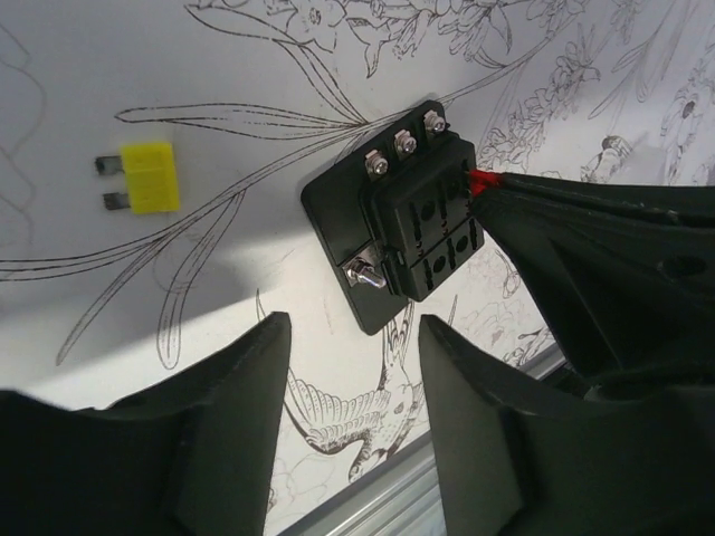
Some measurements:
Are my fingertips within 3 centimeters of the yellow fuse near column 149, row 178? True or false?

False

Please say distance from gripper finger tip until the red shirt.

Can't see any red shirt

